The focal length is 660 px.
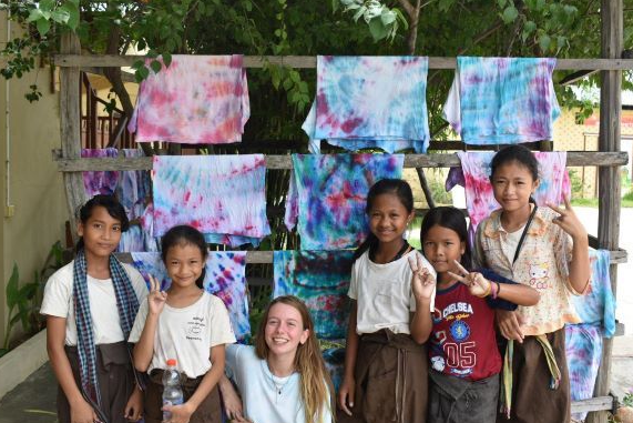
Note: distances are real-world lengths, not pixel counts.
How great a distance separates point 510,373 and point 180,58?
6.87ft

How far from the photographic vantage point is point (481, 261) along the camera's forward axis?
2.83m

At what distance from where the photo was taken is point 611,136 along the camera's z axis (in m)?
3.36

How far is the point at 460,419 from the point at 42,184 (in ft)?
15.4

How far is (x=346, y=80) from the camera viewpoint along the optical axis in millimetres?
3228

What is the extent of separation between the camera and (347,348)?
2930 millimetres

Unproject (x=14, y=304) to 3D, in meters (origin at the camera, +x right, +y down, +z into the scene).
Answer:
(-2.34, 0.72, 5.12)

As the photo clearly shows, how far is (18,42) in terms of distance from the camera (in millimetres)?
4610

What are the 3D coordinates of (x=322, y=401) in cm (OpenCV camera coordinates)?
(2, 76, 263)

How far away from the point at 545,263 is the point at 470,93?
3.27 ft

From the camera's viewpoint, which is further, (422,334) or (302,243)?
(302,243)

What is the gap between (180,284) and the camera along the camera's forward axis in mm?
2715

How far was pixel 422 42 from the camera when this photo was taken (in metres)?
4.79

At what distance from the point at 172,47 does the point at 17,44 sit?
6.18 ft

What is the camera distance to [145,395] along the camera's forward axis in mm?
2699

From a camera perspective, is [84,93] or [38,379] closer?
[38,379]

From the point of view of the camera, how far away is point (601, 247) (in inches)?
134

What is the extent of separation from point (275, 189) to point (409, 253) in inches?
117

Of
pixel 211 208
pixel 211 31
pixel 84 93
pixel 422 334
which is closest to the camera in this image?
pixel 422 334

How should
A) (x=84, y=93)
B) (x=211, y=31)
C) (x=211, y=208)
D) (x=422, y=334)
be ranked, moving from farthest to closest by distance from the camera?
(x=84, y=93) > (x=211, y=31) > (x=211, y=208) > (x=422, y=334)

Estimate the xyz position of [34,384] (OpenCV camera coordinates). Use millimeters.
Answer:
(-2046, 1257, 4783)

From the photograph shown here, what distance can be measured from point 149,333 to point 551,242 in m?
1.66

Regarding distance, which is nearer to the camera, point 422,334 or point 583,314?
point 422,334
